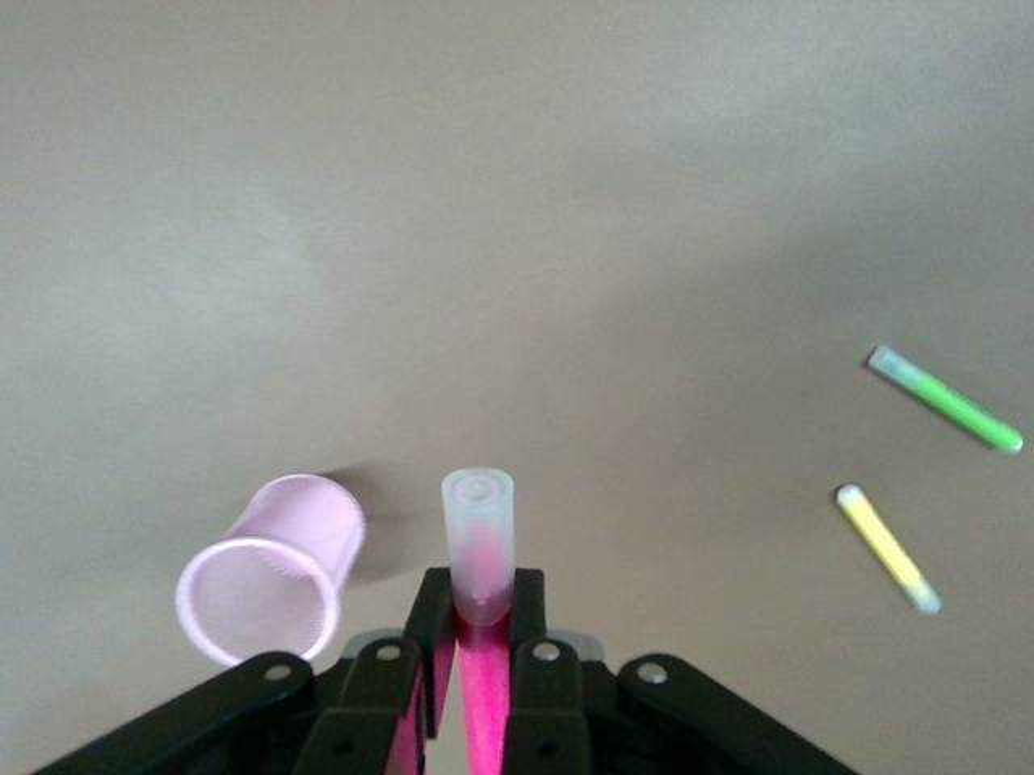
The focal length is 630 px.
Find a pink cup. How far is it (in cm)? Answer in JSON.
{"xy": [260, 590], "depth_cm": 43.0}
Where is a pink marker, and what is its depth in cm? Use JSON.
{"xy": [475, 493], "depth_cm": 14.4}
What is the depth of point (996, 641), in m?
0.50
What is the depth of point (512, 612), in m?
0.14
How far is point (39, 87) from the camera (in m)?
0.36
